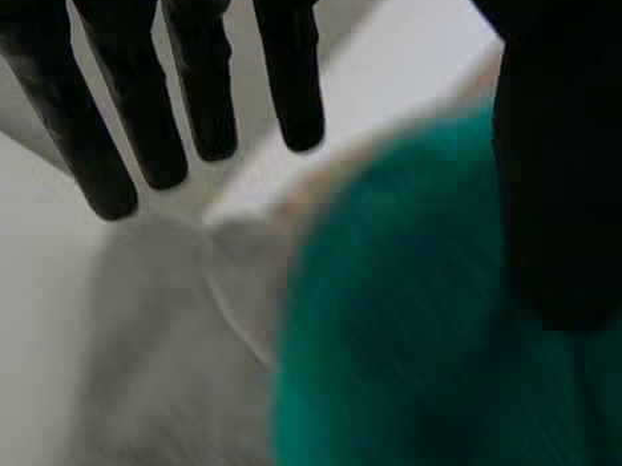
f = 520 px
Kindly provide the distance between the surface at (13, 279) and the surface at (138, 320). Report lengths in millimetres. Looks like 131mm.
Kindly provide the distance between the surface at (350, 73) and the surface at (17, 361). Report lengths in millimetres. Looks like 411mm.
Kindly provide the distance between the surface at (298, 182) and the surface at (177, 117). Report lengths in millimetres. Looks like 278mm.
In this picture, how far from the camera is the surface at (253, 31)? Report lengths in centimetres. Looks like 59.6cm.
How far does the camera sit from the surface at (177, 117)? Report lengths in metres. It's about 0.615m away.
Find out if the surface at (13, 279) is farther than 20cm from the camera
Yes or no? yes
